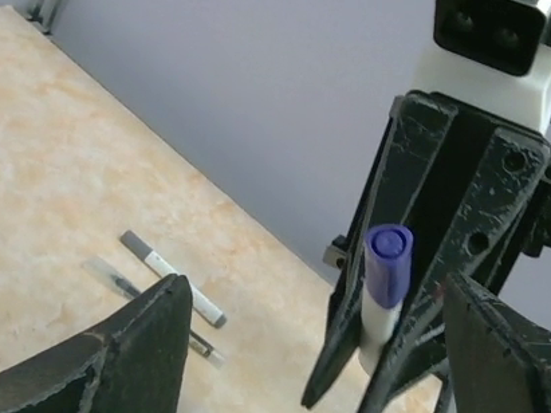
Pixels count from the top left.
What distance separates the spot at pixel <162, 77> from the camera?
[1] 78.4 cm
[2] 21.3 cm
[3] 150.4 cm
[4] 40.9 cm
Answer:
[1] 78.4 cm
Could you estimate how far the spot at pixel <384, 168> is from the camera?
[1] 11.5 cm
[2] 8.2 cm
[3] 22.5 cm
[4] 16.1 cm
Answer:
[3] 22.5 cm
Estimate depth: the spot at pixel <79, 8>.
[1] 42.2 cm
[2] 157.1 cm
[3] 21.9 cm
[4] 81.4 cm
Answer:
[4] 81.4 cm
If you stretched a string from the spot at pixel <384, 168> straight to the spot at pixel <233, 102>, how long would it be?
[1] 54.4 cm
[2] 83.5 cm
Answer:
[1] 54.4 cm
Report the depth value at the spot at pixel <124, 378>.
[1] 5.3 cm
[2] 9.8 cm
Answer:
[2] 9.8 cm
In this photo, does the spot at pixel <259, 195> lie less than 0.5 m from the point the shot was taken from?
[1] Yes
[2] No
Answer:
[2] No
